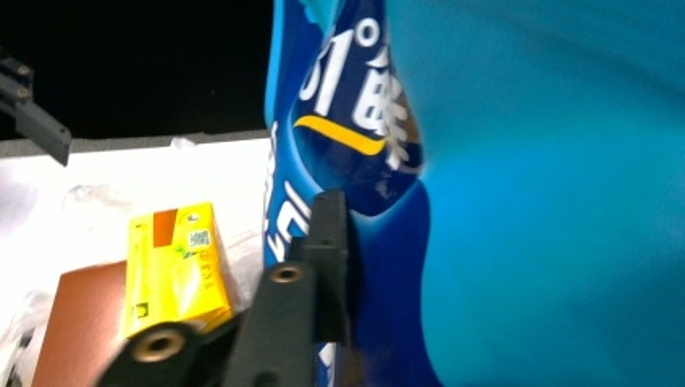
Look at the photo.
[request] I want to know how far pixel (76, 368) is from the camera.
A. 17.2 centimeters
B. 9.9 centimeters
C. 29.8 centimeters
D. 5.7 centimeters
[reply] A.
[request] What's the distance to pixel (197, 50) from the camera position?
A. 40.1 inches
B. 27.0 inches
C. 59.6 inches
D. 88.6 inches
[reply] A.
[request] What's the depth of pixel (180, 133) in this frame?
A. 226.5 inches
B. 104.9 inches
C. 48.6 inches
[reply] C.
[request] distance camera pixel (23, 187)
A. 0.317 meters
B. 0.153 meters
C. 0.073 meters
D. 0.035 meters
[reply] A.
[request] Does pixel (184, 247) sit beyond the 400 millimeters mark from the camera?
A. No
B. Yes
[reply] A.
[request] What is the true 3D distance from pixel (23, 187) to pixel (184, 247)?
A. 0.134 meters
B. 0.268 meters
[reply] B.
